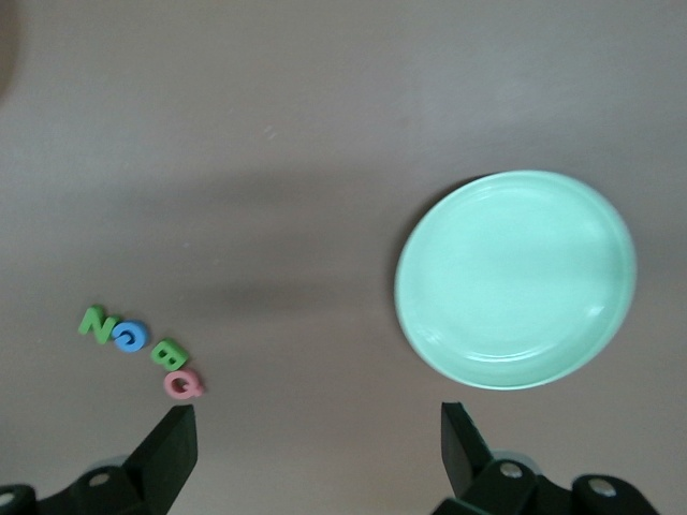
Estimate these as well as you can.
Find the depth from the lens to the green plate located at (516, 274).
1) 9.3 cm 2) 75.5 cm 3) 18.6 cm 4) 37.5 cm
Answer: 4) 37.5 cm
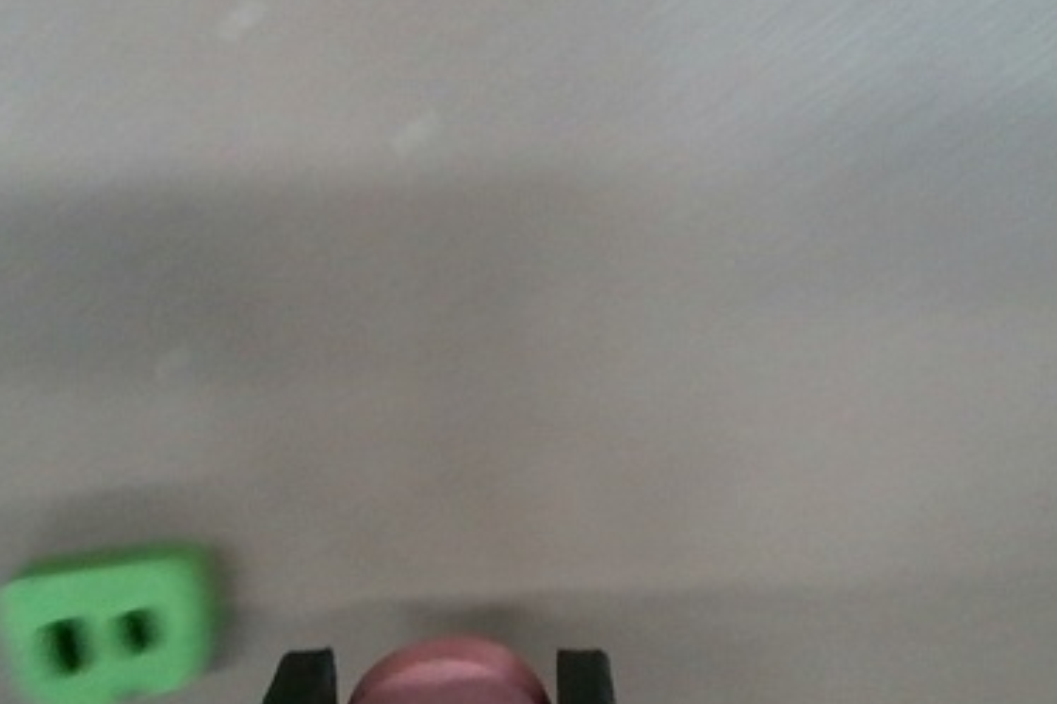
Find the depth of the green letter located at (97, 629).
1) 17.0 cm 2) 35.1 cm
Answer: 1) 17.0 cm
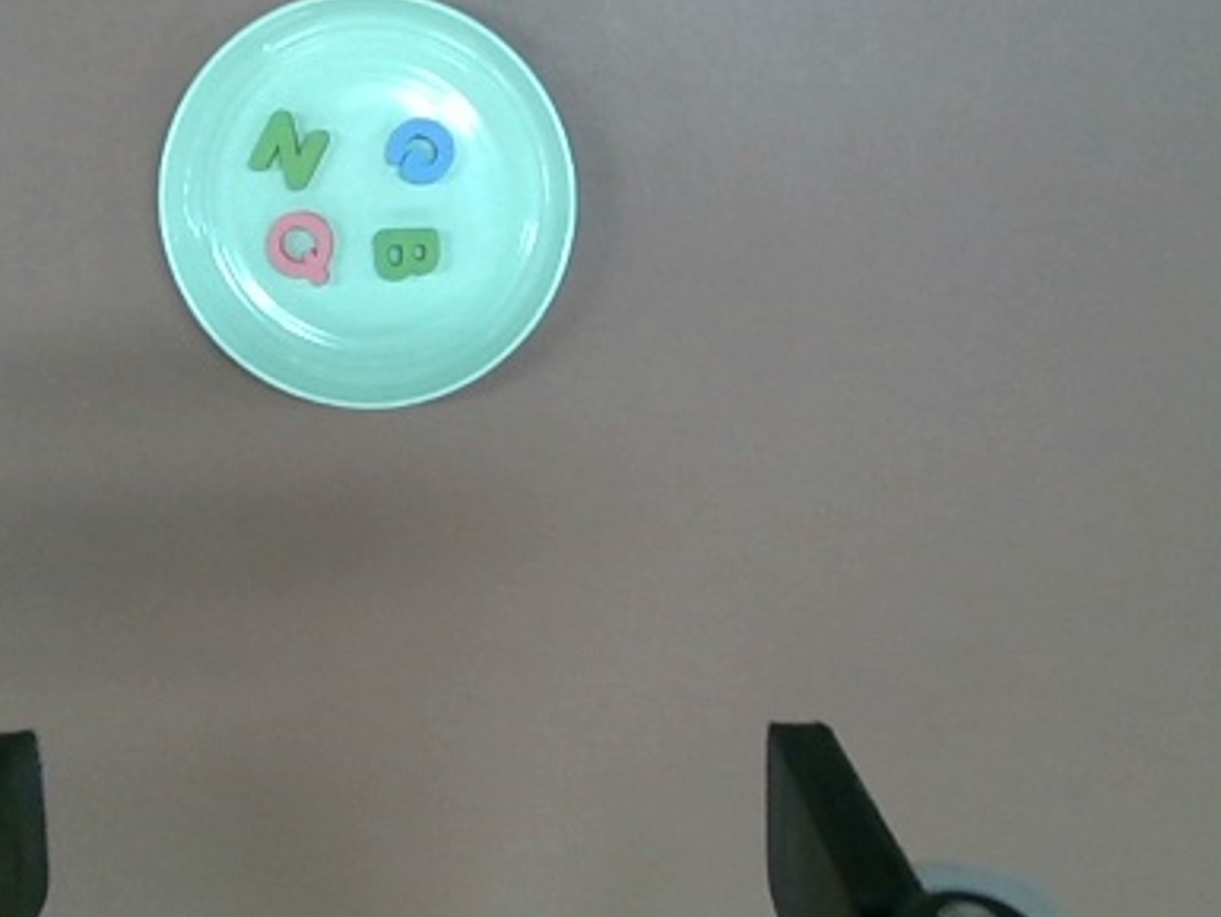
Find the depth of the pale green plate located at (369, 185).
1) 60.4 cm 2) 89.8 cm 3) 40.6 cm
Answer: 1) 60.4 cm
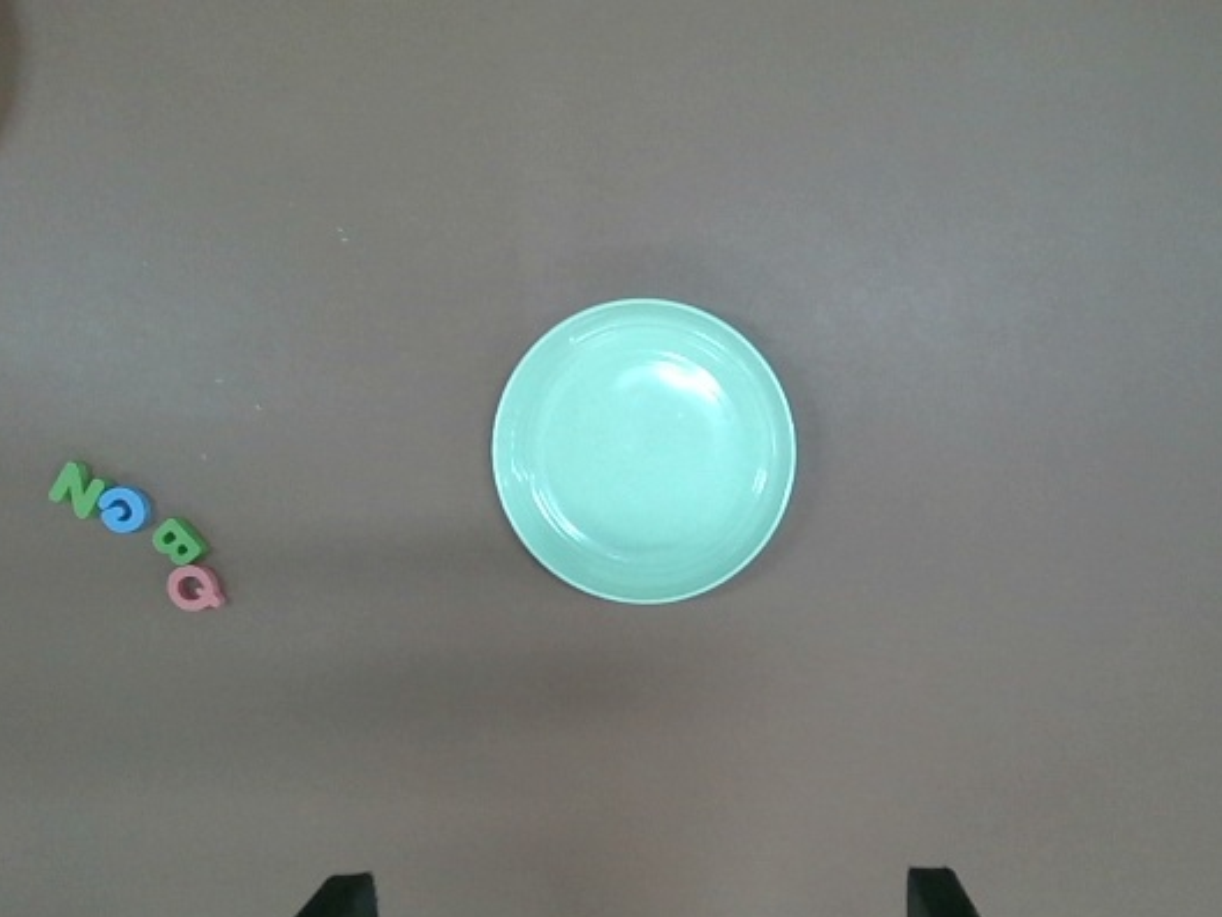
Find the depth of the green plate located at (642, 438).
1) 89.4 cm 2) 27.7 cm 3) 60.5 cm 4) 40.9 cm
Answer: 3) 60.5 cm
